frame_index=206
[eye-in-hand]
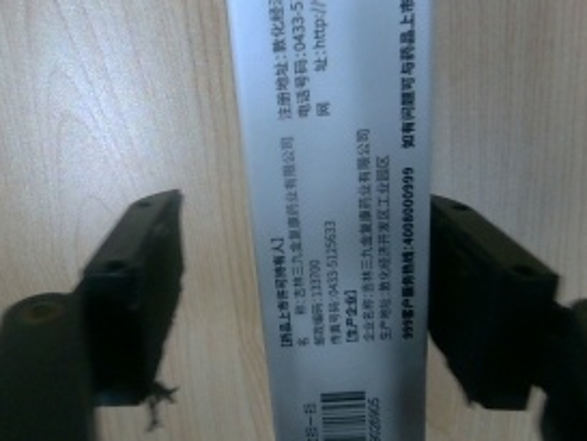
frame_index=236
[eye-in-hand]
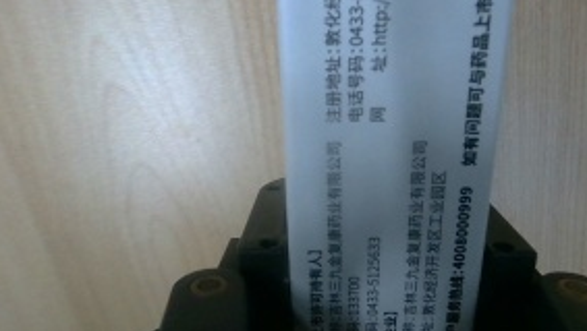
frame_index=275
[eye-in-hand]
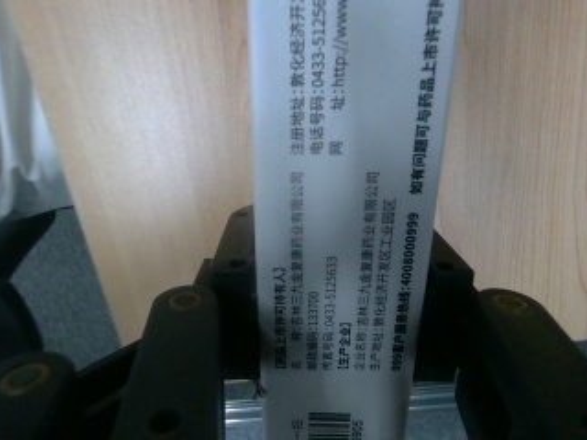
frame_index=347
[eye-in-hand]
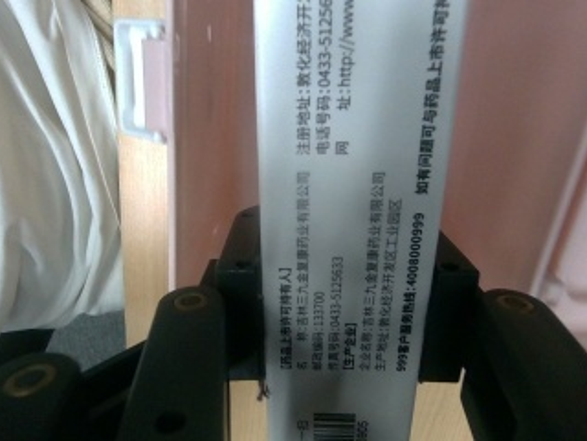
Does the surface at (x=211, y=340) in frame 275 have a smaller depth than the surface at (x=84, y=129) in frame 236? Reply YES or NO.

YES.

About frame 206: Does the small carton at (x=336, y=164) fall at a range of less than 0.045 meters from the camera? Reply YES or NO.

NO.

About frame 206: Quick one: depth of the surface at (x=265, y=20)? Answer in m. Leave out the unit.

0.066

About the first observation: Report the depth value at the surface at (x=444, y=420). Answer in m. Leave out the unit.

0.214

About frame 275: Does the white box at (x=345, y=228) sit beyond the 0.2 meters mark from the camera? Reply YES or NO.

NO.

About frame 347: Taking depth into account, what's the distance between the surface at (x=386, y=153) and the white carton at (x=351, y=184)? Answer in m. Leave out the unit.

0.007

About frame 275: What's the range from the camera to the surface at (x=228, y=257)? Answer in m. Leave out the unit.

0.082

